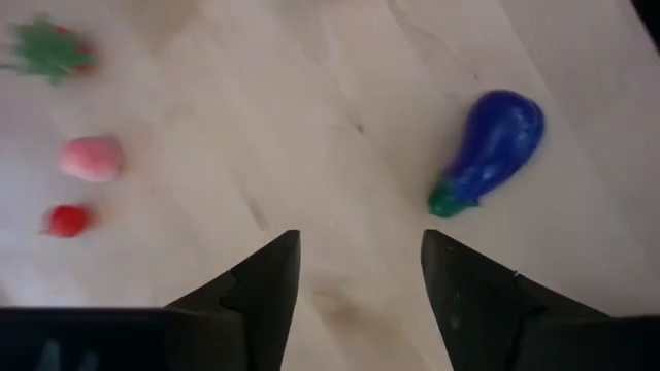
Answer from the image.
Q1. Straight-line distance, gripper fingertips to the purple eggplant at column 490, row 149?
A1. 8.6 centimeters

